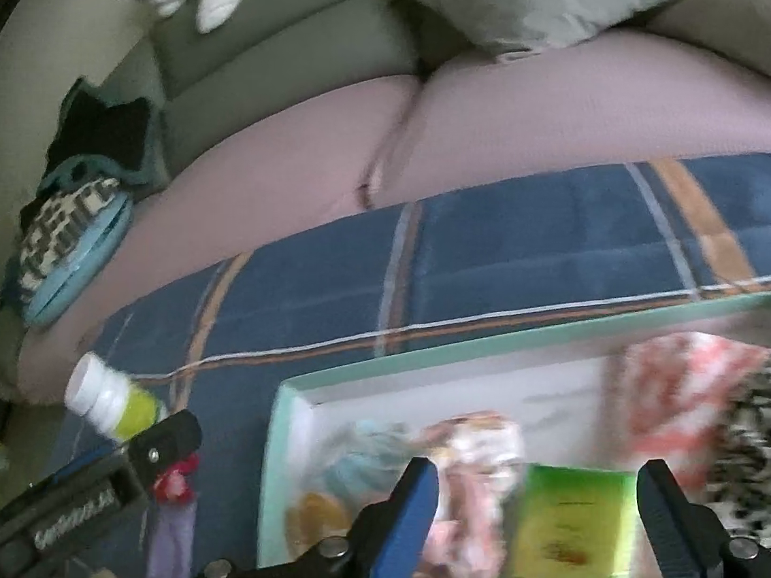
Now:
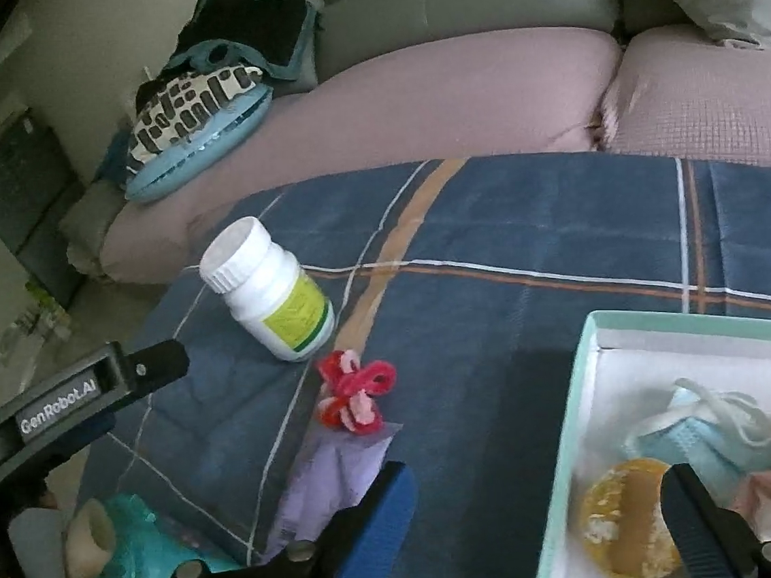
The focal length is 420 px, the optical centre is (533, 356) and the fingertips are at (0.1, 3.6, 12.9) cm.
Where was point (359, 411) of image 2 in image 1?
[173, 486]
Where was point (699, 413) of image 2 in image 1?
[352, 450]
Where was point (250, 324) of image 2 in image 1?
[107, 435]
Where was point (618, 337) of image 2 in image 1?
[322, 393]
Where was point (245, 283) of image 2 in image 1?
[95, 405]
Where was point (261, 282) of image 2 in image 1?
[105, 402]
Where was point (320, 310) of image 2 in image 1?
[152, 413]
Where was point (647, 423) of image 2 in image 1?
[324, 464]
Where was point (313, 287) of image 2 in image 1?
[145, 396]
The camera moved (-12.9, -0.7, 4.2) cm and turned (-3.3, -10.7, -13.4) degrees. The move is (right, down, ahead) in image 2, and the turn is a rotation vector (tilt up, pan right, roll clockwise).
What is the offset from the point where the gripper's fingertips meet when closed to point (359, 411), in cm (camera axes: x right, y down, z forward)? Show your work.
Match in image 1: (173, 486)
Lens distortion: too large to triangulate
Depth ≈ 20.6 cm
Right of the camera ≈ -9.1 cm
Down from the camera ≈ 2.9 cm
From the fingertips = (right, down, depth) - fingertips = (-9.1, 2.9, 20.6) - (0.1, 3.6, 12.9) = (-9.2, -0.7, 7.7) cm
If I closed now, would that point be between the fingertips? no
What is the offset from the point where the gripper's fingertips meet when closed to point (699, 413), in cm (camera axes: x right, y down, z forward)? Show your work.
Match in image 1: (352, 450)
Lens distortion: too large to triangulate
Depth ≈ 16.5 cm
Right of the camera ≈ 6.9 cm
Down from the camera ≈ 2.4 cm
From the fingertips = (right, down, depth) - fingertips = (6.9, 2.4, 16.5) - (0.1, 3.6, 12.9) = (6.8, -1.2, 3.6) cm
If I closed now, would that point be between the fingertips? no
